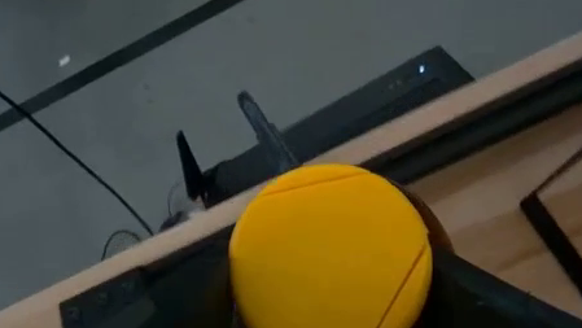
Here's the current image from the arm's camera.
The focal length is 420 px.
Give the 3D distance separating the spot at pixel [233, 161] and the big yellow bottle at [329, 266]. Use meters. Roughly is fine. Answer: 0.6 m
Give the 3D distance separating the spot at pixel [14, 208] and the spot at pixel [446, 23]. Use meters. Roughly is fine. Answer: 1.6 m
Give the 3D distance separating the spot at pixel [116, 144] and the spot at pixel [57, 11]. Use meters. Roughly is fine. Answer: 0.7 m
